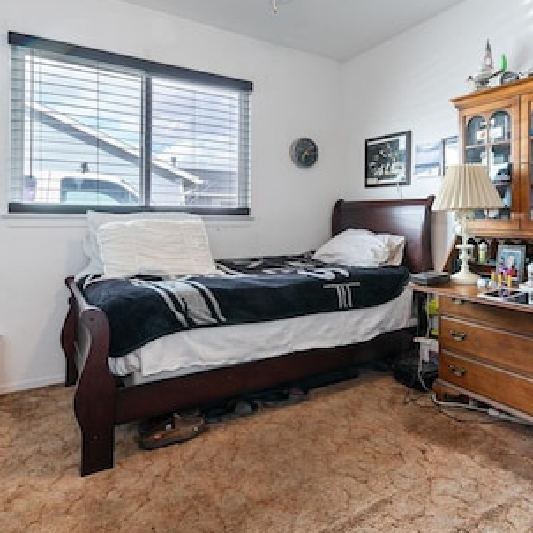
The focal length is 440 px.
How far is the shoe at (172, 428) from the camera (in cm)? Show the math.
Opposite edges: (137, 439), (207, 421)
Physical size across the view ≈ 36.2 cm
Apparent size = sqrt((207 - 137)^2 + (439 - 421)^2) = 72 px
Distance = focal length * physical size / apparent size = 440 * 36.2 / 72 = 221.2 cm
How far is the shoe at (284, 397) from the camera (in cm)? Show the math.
Opposite edges: (259, 402), (309, 392)
Physical size across the view ≈ 30.5 cm
Apparent size = sqrt((309 - 259)^2 + (402 - 392)^2) = 51 px
Distance = focal length * physical size / apparent size = 440 * 30.5 / 51 = 263.1 cm
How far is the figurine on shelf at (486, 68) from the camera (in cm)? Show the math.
Opposite edges: (490, 41), (469, 84)
Physical size across the view ≈ 29.3 cm
Apparent size = sqrt((490 - 469)^2 + (84 - 41)^2) = 48 px
Distance = focal length * physical size / apparent size = 440 * 29.3 / 48 = 268.6 cm
